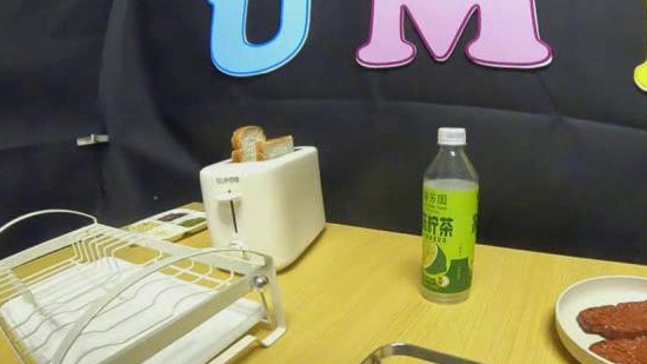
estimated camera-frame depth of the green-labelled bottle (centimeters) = 35.9
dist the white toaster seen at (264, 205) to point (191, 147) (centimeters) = 54.6
